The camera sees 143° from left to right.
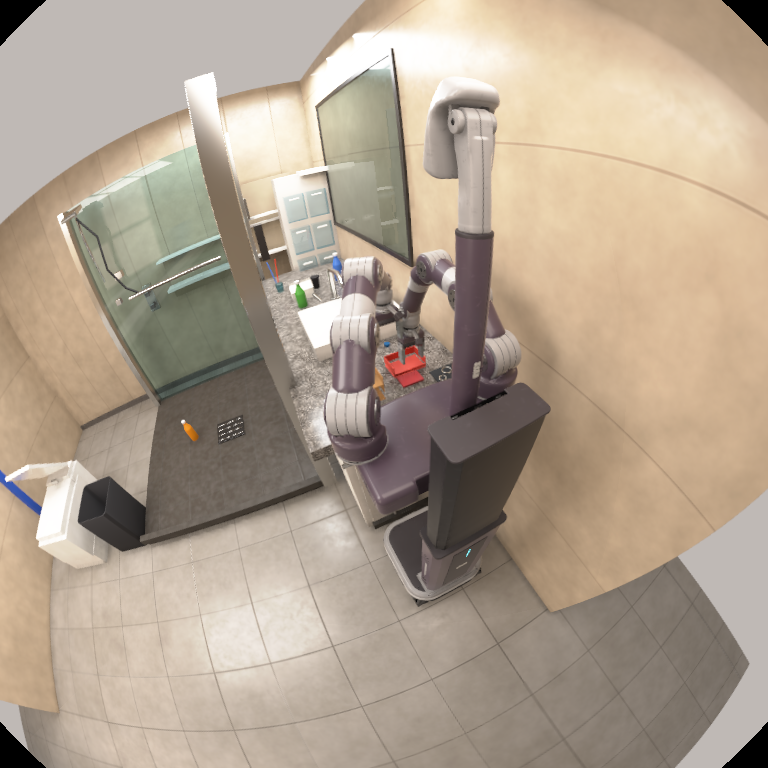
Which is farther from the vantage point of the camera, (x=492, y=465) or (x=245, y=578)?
(x=245, y=578)

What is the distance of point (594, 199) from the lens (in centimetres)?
47.2

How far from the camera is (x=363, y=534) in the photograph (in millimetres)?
1672

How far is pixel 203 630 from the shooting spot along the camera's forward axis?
3.896 feet

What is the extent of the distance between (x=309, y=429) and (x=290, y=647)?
1.254 meters

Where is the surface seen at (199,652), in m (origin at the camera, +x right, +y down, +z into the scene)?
(-1.078, 1.568, 1.074)

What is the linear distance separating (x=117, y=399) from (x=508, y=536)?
403.4 centimetres

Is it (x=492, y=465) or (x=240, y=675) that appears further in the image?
(x=240, y=675)

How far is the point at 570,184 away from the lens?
1.663 ft

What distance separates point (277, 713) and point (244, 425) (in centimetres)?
209.3

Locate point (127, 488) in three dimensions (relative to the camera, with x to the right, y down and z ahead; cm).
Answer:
(-227.2, 92.6, 195.3)

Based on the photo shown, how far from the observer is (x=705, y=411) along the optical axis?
1.243 ft

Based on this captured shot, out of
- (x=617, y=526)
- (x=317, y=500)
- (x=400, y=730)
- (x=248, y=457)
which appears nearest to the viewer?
(x=617, y=526)

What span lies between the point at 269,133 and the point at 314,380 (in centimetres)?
235.3

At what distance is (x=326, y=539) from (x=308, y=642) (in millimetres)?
644

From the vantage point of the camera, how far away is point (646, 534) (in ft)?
1.878

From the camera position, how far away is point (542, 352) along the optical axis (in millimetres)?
835

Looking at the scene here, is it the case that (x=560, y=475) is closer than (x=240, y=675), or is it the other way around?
(x=560, y=475)

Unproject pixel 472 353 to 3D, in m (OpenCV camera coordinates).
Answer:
(0.138, -0.048, 0.466)

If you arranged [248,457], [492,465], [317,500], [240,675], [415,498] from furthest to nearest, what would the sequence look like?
1. [248,457]
2. [317,500]
3. [240,675]
4. [415,498]
5. [492,465]

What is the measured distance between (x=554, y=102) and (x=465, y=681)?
2.168m

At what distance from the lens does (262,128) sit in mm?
1874

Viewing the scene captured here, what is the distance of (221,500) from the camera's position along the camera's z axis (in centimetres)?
182.4
